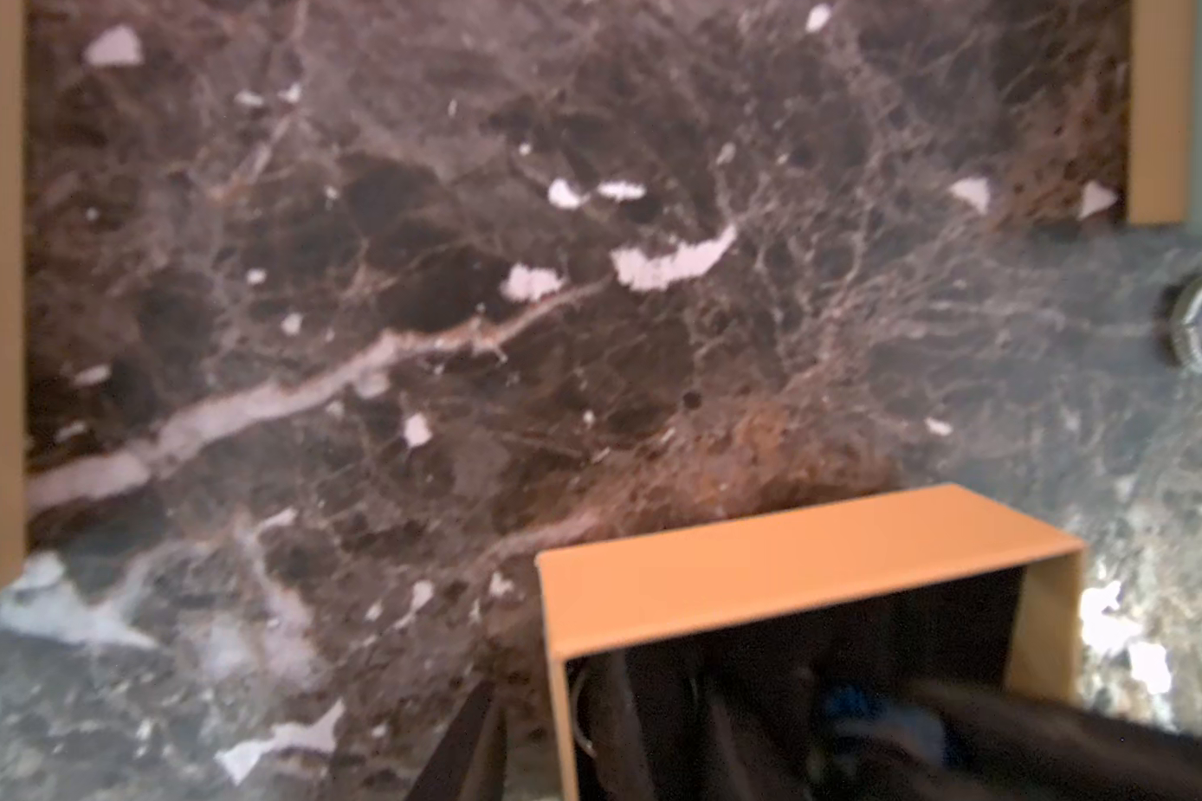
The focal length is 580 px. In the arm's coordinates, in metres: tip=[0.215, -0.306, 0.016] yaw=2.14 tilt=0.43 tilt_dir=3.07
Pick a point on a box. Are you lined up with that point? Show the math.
Box: pixel (694, 579)
Where the gripper would land: (597, 708)
Error right in the image ≈ 0.011 m
Error up in the image ≈ 0.024 m
Image right, in the arm's axes = (cos(yaw), sin(yaw)) = (cos(2.14), sin(2.14)) = (-0.539, 0.842)
Image up, in the arm's axes = (-sin(yaw), cos(yaw)) = (-0.842, -0.539)
Move = error right × image right + error up × image up = 0.011 × (-0.539, 0.842) + 0.024 × (-0.842, -0.539) = (-0.026, -0.004) m
Goal = tip + move = (0.215, -0.306) + (-0.026, -0.004) = (0.189, -0.310) m
Length of the move = √((-0.026)² + (-0.004)²) = 0.026 m
Lined up (within 0.02 m)? 0.026 ≥ 0.02, so no
